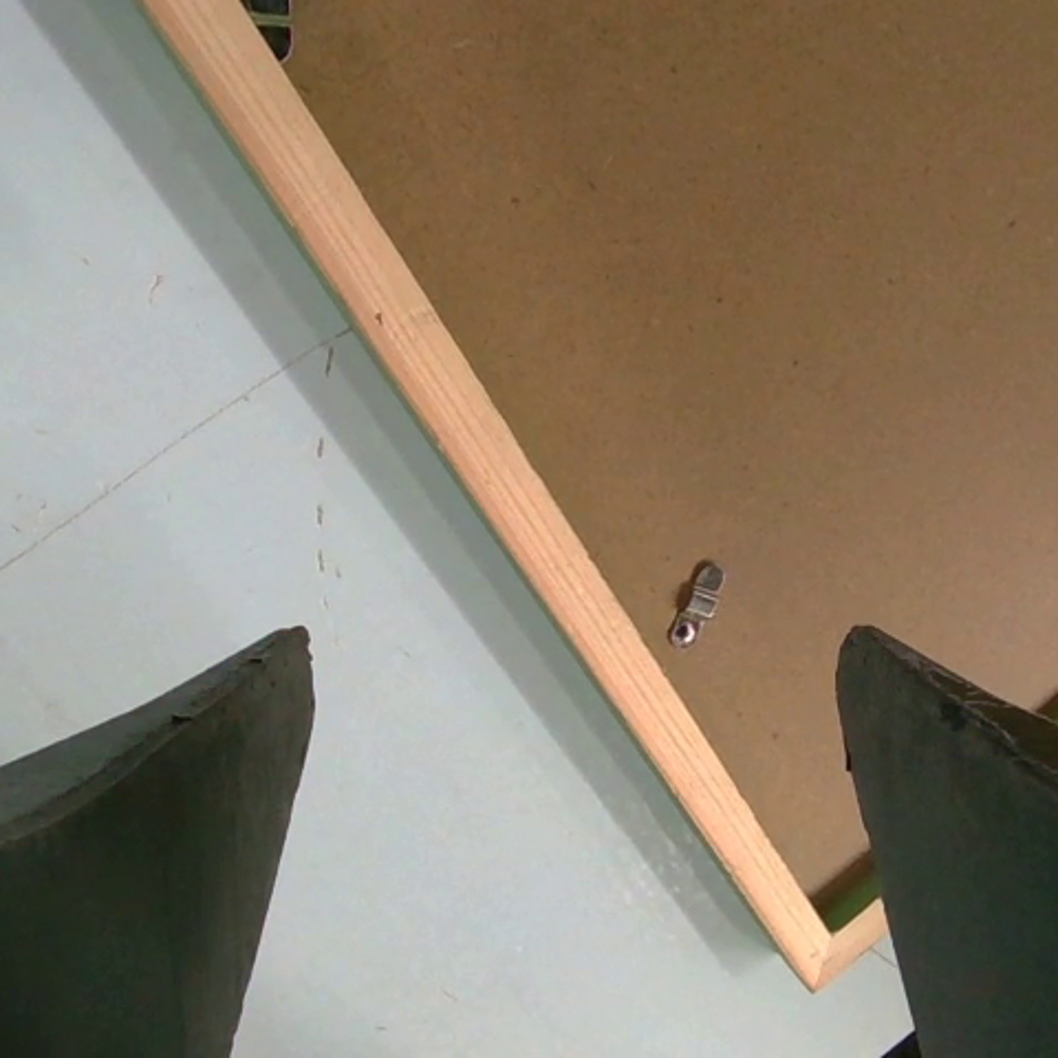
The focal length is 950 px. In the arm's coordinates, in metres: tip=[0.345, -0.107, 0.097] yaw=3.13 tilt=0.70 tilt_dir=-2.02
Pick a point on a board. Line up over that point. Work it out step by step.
Board: pixel (920, 289)
Going straight down, the gripper lands at: (453, 528)
Offset right in the picture ≈ 0.123 m
Offset up in the picture ≈ 0.055 m
Picture right, in the arm's axes = (cos(yaw), sin(yaw)) = (cos(3.13), sin(3.13)) = (-1.000, 0.012)
Picture up, in the arm's axes = (-sin(yaw), cos(yaw)) = (-0.012, -1.000)
Move = offset right · picture right + offset up · picture up = 0.123 · (-1.000, 0.012) + 0.055 · (-0.012, -1.000) = (-0.124, -0.054) m
New position = tip + move = (0.345, -0.107) + (-0.124, -0.054) = (0.221, -0.161) m
Length of the move = √((-0.124)² + (-0.054)²) = 0.135 m
Lined up before moving (within 0.02 m)? 0.135 ≥ 0.02, so no
